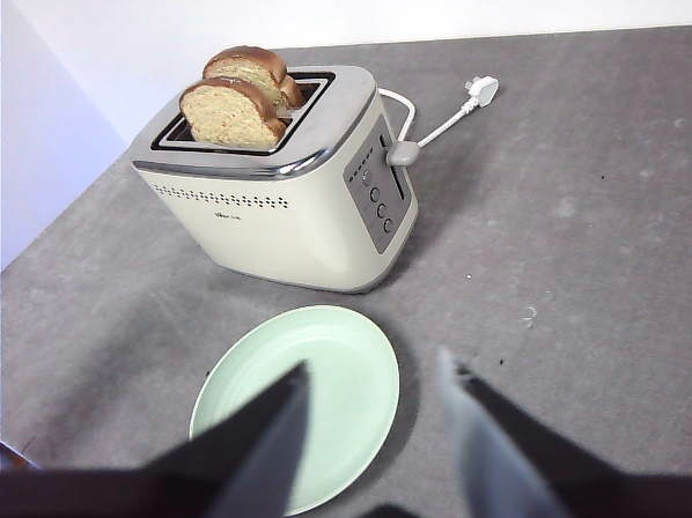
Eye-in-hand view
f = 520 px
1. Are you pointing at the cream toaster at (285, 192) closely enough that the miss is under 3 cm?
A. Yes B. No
B
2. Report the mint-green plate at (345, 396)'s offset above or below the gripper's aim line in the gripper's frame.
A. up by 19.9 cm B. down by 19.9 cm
B
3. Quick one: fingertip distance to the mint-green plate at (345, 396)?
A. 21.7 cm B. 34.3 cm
B
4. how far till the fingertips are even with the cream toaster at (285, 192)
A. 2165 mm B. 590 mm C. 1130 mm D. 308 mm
D
